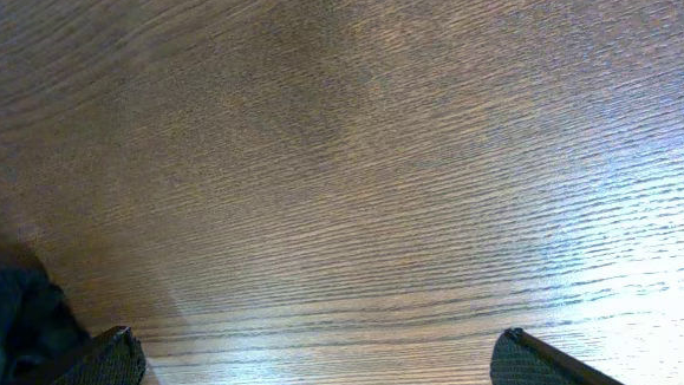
How much space is there between your fingertips and the black garment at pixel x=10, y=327?
=> About 20.9 cm.
